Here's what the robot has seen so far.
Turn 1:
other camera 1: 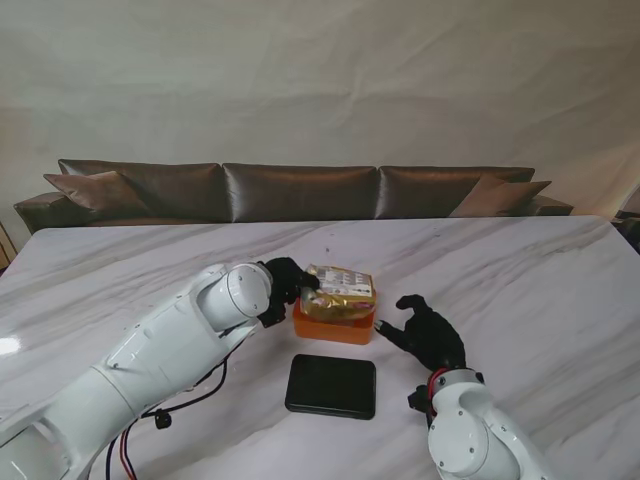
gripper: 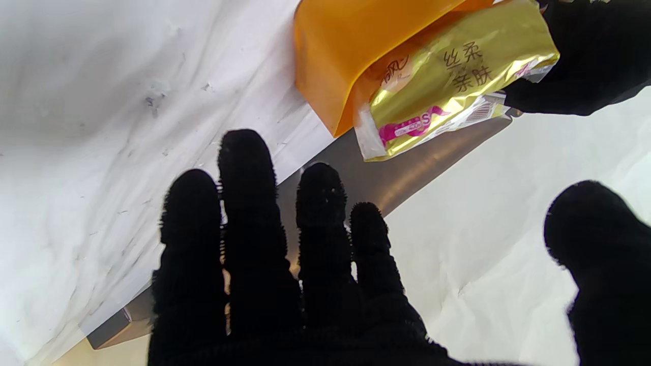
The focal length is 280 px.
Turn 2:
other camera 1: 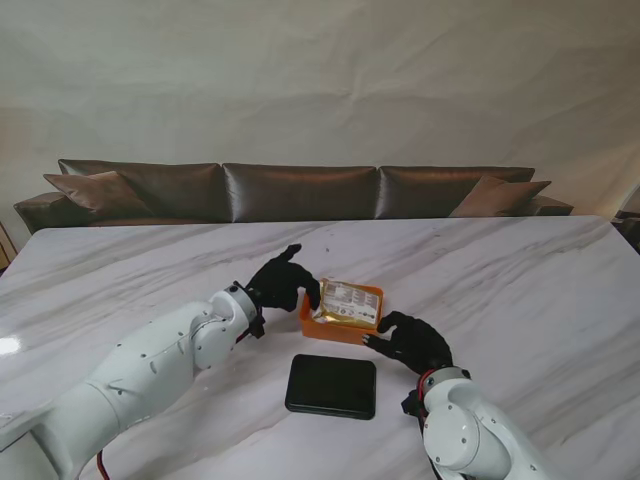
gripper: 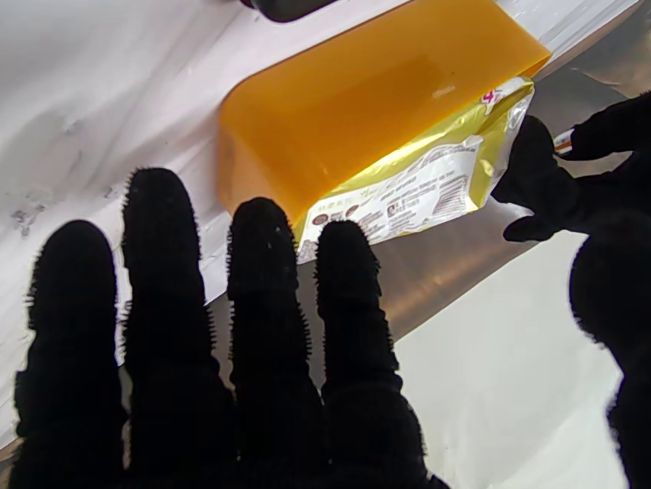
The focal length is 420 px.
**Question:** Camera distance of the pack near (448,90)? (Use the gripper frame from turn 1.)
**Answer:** 185 mm or so.

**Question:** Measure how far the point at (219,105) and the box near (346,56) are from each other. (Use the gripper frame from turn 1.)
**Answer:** My estimate is 100 mm.

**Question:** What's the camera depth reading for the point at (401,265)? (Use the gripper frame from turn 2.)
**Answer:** The point at (401,265) sits about 571 mm away.

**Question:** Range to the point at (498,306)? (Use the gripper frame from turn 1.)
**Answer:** Its depth is about 496 mm.

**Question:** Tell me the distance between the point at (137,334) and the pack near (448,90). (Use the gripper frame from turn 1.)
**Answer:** ~677 mm

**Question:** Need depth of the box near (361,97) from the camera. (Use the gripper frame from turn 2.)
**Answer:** The camera is 175 mm from the box near (361,97).

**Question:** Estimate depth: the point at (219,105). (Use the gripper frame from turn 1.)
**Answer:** About 203 mm from the camera.

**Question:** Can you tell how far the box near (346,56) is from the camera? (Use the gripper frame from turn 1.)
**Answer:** It's about 164 mm away.

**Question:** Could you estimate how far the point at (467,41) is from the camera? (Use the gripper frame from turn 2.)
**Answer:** The camera is 201 mm from the point at (467,41).

